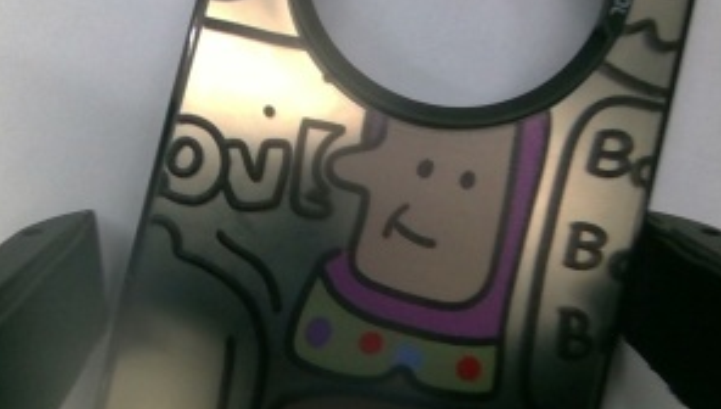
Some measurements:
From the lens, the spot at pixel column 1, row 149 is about 9.0 cm away.
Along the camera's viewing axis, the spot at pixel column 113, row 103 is 9.1 cm out.
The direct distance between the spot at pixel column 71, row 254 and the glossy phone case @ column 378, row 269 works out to 4.3 cm.
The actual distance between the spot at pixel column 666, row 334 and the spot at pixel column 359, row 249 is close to 4.5 cm.
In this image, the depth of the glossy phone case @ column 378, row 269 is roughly 7.8 cm.
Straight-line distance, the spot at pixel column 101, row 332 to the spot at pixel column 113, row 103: 4.0 cm.
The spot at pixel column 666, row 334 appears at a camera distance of 7.9 cm.
